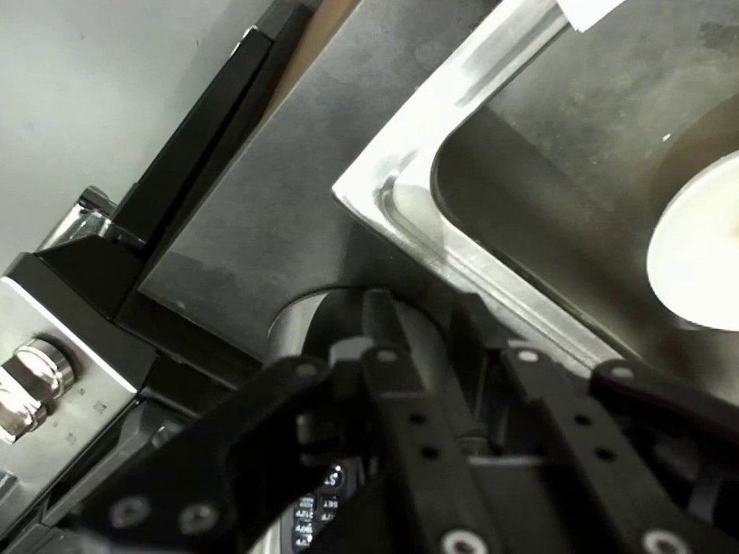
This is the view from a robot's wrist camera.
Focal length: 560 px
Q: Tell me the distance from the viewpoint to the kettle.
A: Approximately 43.8 centimeters.
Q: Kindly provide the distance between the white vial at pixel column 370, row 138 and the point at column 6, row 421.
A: The camera can't see the white vial from here.
